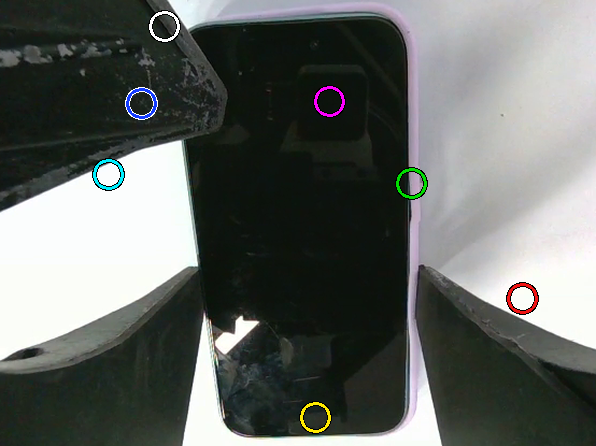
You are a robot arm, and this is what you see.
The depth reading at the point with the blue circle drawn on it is 9.7 cm.
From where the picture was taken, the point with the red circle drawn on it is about 15.1 cm away.
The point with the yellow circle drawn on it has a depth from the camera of 16.3 cm.
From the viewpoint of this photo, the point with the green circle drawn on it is 14.1 cm away.
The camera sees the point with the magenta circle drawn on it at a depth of 13.4 cm.
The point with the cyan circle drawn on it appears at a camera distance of 16.6 cm.
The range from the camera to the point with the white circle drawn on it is 9.3 cm.
